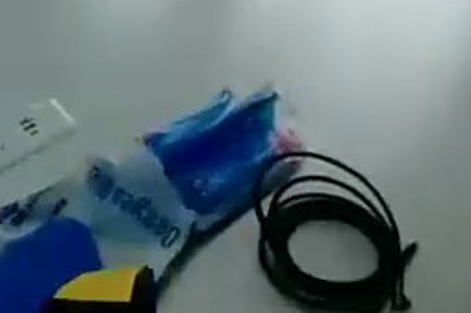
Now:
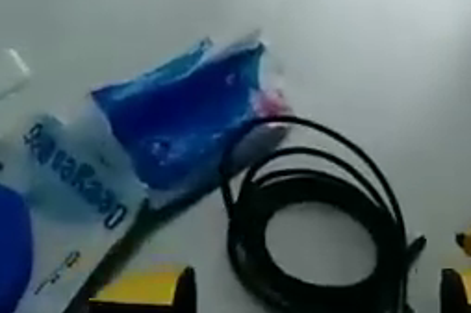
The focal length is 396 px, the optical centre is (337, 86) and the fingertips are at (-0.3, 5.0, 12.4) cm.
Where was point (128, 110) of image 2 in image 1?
[173, 153]
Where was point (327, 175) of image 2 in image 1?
[336, 196]
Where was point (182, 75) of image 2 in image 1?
[213, 122]
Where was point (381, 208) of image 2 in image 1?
[380, 221]
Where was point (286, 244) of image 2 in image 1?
[305, 251]
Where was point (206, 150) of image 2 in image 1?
[239, 182]
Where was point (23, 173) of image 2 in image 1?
[85, 207]
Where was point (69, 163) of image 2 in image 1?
[128, 198]
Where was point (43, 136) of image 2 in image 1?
[101, 176]
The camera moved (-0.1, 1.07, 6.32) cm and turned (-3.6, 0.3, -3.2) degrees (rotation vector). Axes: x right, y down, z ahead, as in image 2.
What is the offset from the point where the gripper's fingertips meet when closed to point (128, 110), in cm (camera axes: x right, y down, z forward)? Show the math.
Same point in image 1: (173, 153)
Lens distortion: too large to triangulate
Depth by eye ≈ 21.1 cm
Right of the camera ≈ -12.4 cm
Down from the camera ≈ 1.4 cm
Offset = (right, down, depth) - fingertips = (-12.4, 1.4, 21.1) - (-0.3, 5.0, 12.4) = (-12.1, -3.6, 8.7) cm
Between the fingers? no
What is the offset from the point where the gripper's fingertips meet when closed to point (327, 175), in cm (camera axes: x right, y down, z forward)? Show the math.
Same point in image 1: (336, 196)
Lens distortion: small
Corrected for the turn = (336, 196) rotated by (3.6, -0.3, 3.2) degrees = (329, 169)
Parallax in y = 169 - 175 = -6 px, too small to triangulate
Depth by eye ≈ 25.7 cm
Right of the camera = (x - centre x) · depth / focal length = (327 - 337) · 25.7 / 396 = -0.6 cm
Down from the camera = (y - centre y) · depth / focal length = (175 - 86) · 25.7 / 396 = 5.8 cm
Offset = (right, down, depth) - fingertips = (-0.6, 5.8, 25.7) - (-0.3, 5.0, 12.4) = (-0.3, 0.8, 13.3) cm
Between the fingers? no
